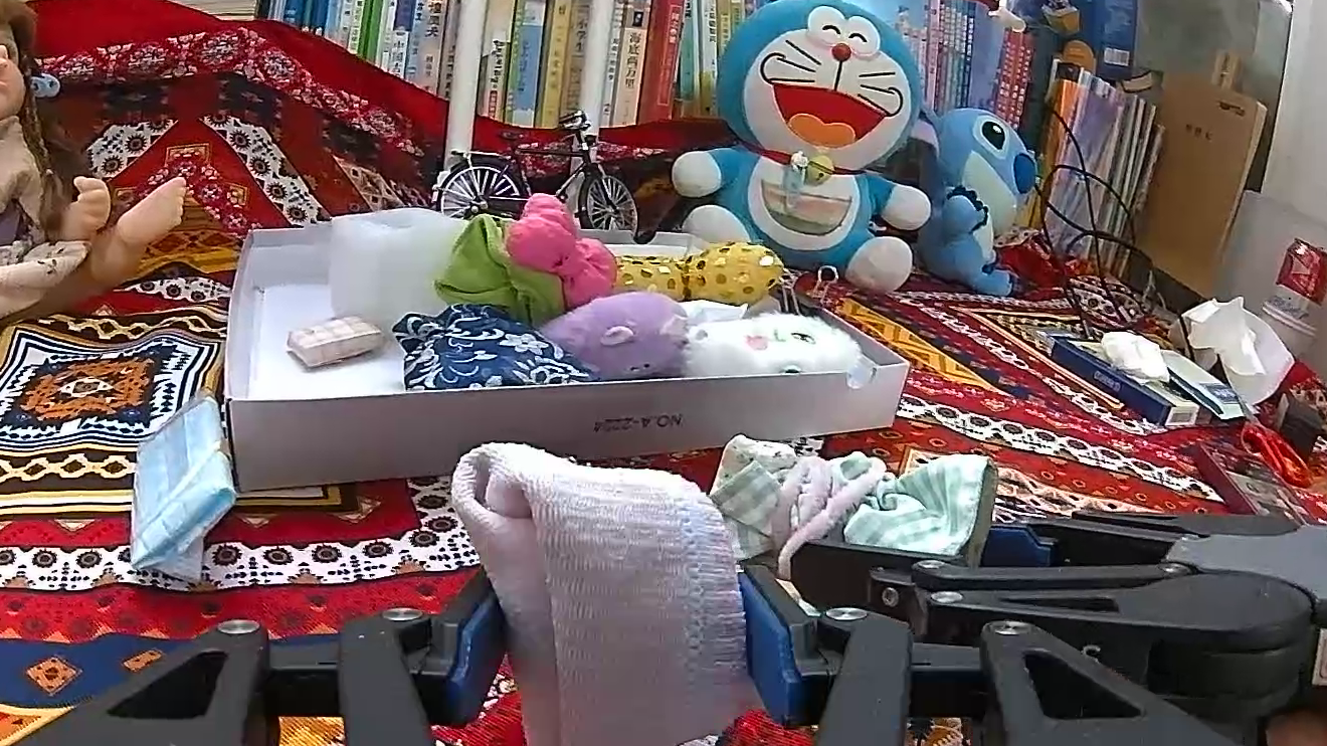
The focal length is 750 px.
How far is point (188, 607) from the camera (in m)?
0.182
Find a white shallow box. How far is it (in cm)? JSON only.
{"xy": [573, 425], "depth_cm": 27.5}
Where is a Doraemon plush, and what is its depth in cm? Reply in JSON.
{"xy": [815, 129], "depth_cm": 55.3}
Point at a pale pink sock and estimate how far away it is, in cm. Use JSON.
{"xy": [614, 570], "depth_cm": 12.0}
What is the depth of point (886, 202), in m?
0.606
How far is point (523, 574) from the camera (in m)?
0.122
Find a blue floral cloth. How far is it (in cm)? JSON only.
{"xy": [484, 355], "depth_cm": 28.3}
